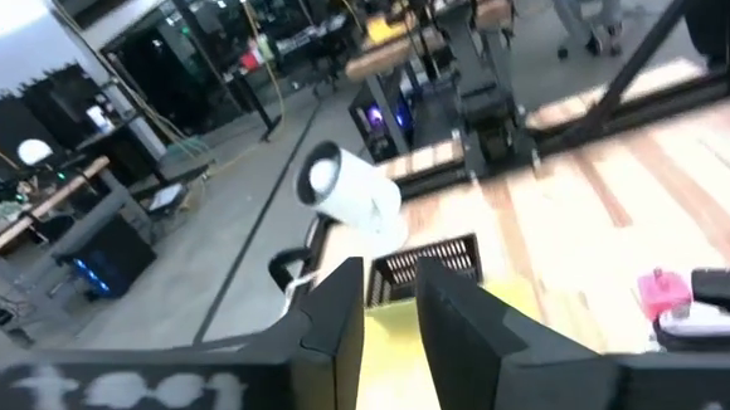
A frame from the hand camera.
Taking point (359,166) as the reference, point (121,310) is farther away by 219 centimeters.
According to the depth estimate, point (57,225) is 303 centimeters from the camera.
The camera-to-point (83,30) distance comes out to 432 centimeters.
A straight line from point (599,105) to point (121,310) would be 314 centimeters long.
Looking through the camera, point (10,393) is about 4 centimeters away.
